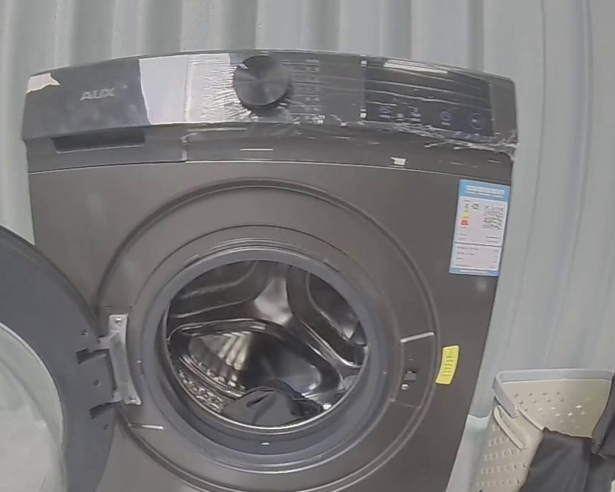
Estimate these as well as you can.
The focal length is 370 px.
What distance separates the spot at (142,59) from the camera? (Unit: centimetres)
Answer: about 38.7 centimetres
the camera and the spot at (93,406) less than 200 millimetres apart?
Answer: nope
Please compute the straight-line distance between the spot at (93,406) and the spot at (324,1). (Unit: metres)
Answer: about 1.015 metres
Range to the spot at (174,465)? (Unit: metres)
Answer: about 0.472 metres
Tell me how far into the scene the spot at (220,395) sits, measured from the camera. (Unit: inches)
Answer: about 26.0 inches
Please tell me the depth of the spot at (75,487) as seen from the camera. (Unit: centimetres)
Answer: about 35.2 centimetres
